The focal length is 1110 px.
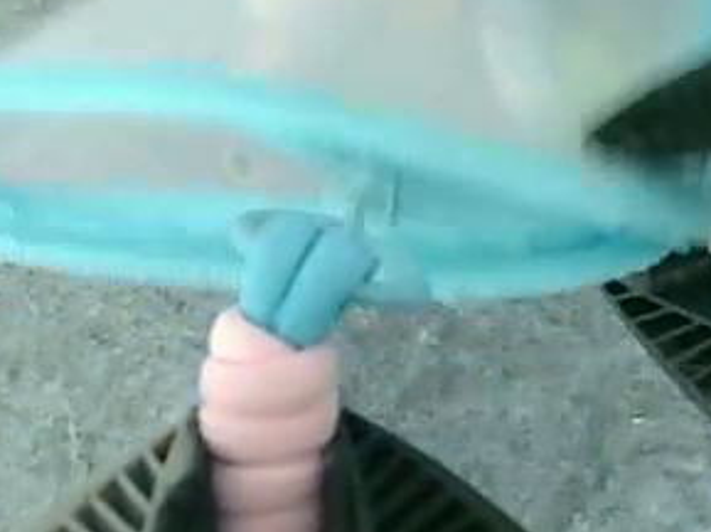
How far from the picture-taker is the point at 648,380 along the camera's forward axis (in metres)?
0.31

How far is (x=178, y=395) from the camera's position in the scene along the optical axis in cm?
34.0

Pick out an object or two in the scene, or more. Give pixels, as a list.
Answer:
- translucent pouch (318, 84)

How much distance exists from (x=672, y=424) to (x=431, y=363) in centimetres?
6.9

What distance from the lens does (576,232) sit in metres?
0.18

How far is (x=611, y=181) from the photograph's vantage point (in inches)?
7.07

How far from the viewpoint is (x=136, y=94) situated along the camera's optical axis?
0.17 meters

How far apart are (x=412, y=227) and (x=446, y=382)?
0.15 metres

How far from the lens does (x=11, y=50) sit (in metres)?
0.38

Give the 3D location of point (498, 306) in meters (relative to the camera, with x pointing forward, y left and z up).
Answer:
(0.325, -0.042, -0.012)

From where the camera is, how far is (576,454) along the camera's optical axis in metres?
0.31

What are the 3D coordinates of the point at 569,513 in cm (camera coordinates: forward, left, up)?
(30.7, -5.9, -6.9)

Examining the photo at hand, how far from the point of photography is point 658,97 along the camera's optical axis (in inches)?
6.58

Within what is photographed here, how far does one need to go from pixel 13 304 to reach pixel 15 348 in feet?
0.05

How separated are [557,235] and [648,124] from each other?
2.3cm
